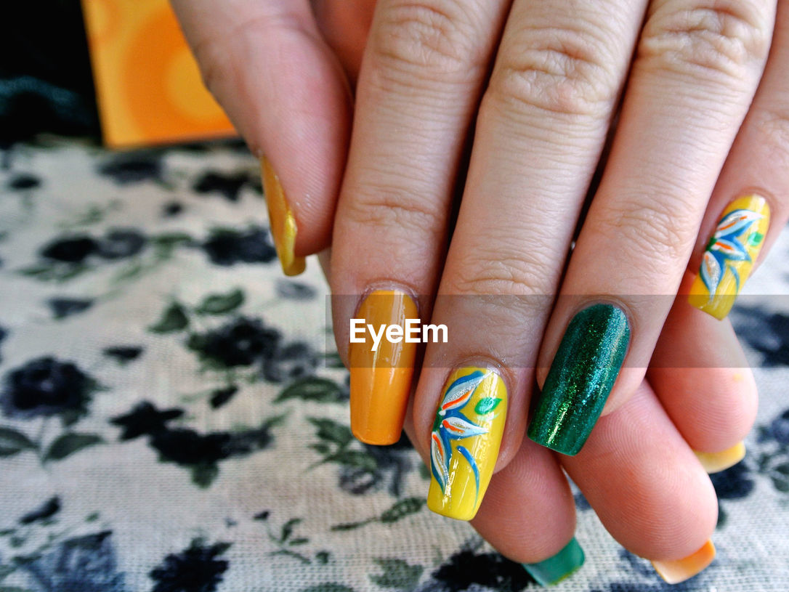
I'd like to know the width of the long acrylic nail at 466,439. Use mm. 9
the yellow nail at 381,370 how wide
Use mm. 9
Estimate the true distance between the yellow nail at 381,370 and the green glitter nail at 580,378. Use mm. 28
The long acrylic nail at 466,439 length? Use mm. 20
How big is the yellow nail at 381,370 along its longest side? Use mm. 22
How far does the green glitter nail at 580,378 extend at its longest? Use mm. 21
